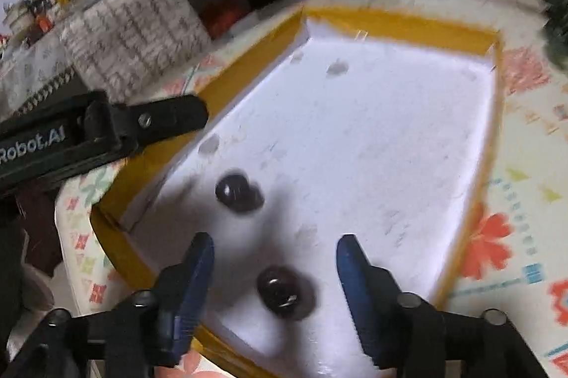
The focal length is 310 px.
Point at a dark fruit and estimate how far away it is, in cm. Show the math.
Position in the image: (235, 191)
Endpoints: (221, 178), (255, 210)
Apparent size = sqrt((255 - 221)^2 + (210 - 178)^2) = 47 px
True size: about 3.2 cm
Depth = focal length * true size / apparent size = 310 * 3.2 / 47 = 21.1 cm
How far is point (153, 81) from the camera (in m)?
0.85
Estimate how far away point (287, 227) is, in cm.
18.7
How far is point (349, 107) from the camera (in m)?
0.24
